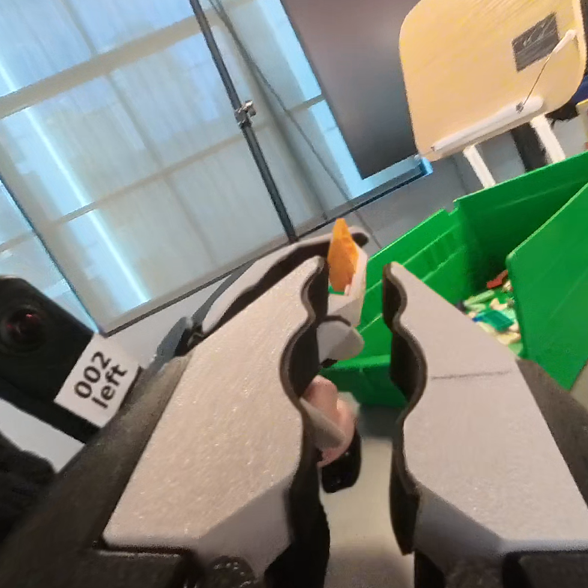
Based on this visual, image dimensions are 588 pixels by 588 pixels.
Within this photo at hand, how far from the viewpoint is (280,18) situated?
9.752ft

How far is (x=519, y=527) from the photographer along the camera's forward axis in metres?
0.061

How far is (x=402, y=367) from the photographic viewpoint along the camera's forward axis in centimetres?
10.1

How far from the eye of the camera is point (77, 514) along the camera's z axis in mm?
71

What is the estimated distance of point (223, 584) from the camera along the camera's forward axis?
0.194ft

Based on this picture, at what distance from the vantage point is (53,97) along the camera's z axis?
2.941 m

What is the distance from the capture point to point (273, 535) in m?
0.071

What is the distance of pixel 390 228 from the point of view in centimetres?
312.2
